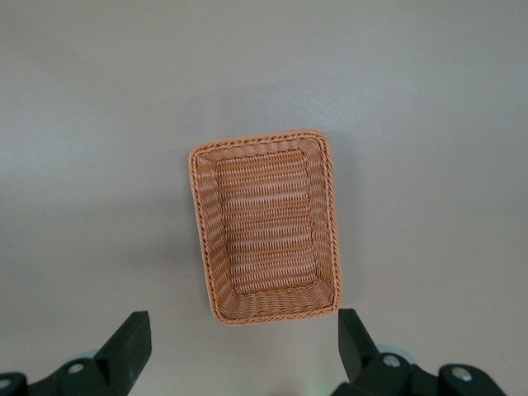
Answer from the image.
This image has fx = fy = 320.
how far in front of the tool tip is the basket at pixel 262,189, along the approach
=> Along where the gripper points, the separation between its tips and the basket at pixel 262,189 is 0.447 m.
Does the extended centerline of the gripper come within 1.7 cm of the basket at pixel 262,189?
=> no
